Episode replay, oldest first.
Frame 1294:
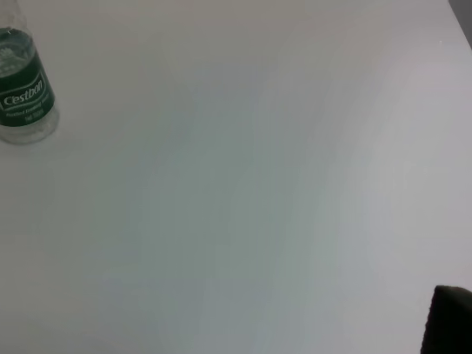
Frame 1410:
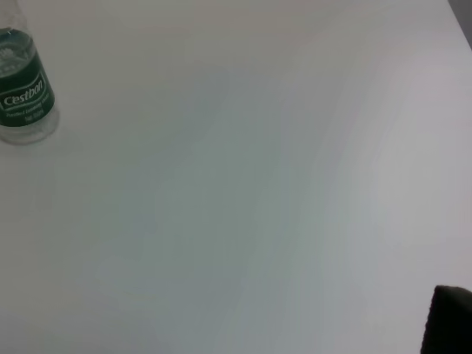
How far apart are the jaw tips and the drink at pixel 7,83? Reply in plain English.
About 316 mm from the drink at pixel 7,83.
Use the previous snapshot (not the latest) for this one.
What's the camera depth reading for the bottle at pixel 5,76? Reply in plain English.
Roughly 374 mm.
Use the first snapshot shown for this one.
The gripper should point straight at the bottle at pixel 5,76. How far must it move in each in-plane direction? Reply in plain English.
Move 135 mm to the left and 20 mm up to align with the bottle at pixel 5,76.
